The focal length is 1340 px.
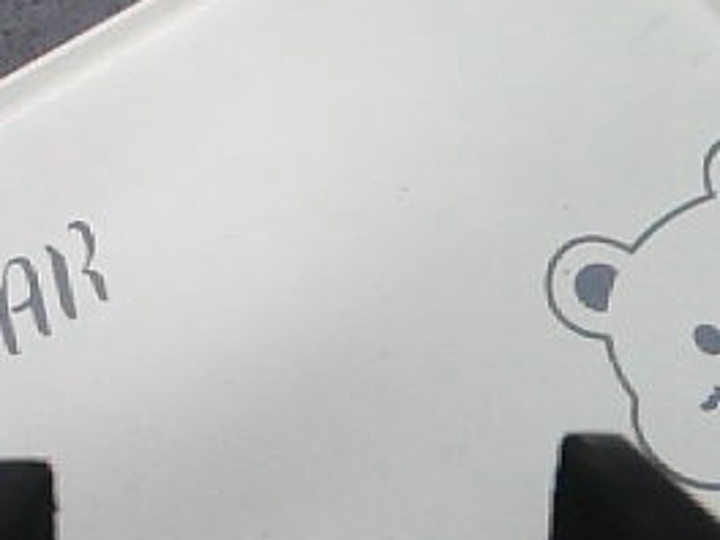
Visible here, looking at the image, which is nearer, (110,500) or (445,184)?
(110,500)

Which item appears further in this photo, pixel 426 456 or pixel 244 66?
pixel 244 66

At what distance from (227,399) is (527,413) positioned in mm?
92

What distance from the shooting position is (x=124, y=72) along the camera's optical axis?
1.498 ft

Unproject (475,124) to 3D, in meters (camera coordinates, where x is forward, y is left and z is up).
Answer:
(0.457, -0.039, 0.049)

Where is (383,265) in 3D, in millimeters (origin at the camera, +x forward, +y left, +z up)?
(435, -7, 1)

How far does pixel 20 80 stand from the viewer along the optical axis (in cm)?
44.6

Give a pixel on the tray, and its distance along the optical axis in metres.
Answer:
(276, 309), 0.427 metres

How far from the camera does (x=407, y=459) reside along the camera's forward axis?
412mm

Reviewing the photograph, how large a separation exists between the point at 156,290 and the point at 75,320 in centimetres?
2.7

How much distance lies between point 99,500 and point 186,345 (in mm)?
54

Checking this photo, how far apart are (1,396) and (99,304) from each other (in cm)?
4.1

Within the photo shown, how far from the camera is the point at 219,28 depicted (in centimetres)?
46.5

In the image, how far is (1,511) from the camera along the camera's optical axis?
0.100 metres

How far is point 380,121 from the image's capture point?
1.492ft

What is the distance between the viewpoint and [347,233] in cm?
43.8

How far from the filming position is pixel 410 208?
0.443m
